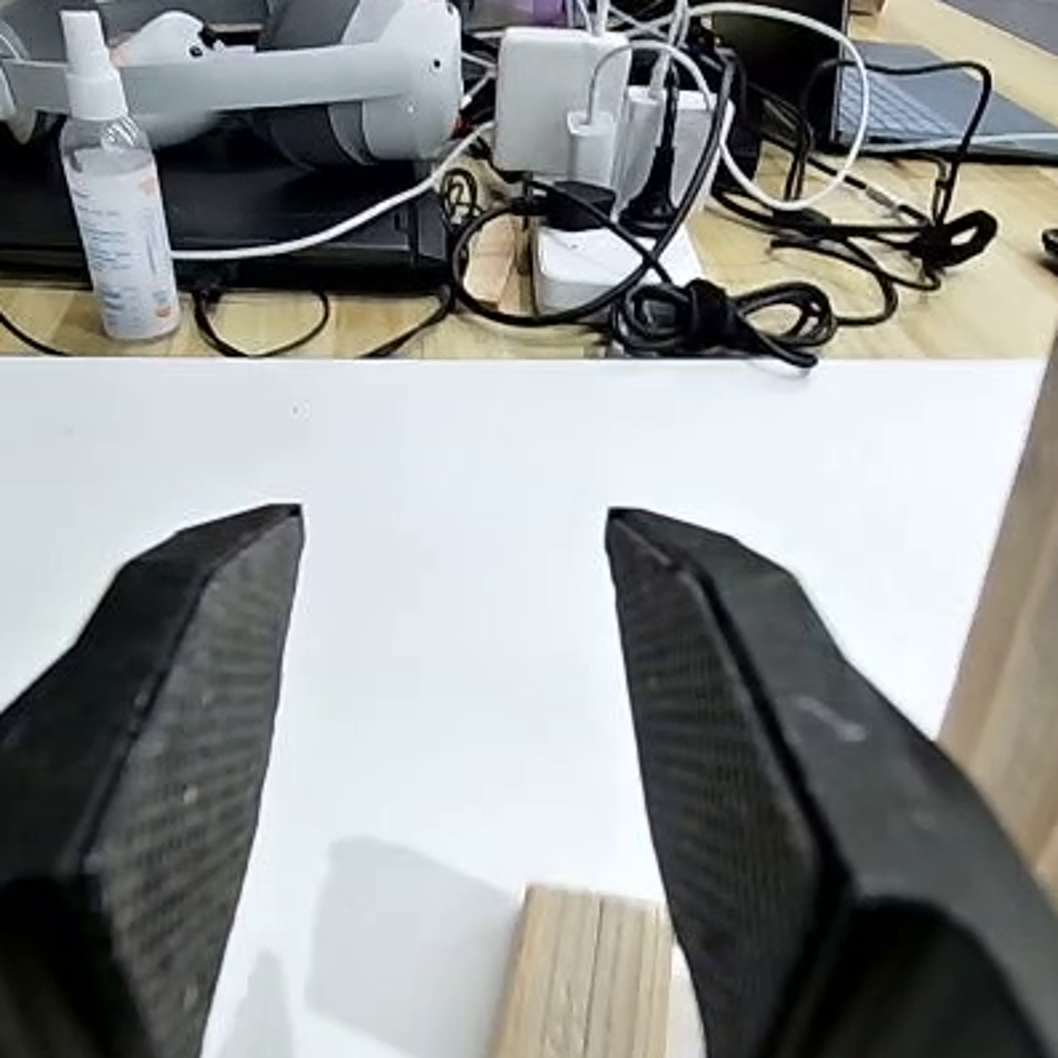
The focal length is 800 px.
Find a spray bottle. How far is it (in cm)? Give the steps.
Pixel: (118, 166)
Endpoints: (66, 185), (155, 165)
Span in the image = √((155 − 66)² + (185 − 165)²) = 91 px
True span ≈ 3.9 cm
Distance from the camera = focal length × true span / span in the image = 800 × 3.9 / 91 = 34.3 cm
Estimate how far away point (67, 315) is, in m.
0.421
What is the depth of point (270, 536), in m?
0.088
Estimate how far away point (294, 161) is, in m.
0.488
